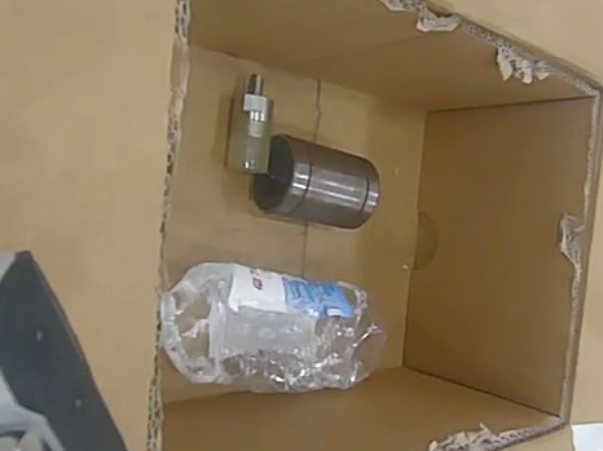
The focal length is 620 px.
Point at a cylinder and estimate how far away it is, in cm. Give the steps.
Location: (308, 181)
Endpoints: (265, 171), (377, 203)
Size in the image = √((377 - 265)² + (203 - 171)²) = 116 px
Physical size ≈ 7.7 cm
Depth = focal length × physical size / size in the image = 620 × 7.7 / 116 = 41.2 cm
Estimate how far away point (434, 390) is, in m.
0.463
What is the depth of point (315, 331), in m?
0.408
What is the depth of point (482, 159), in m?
0.492
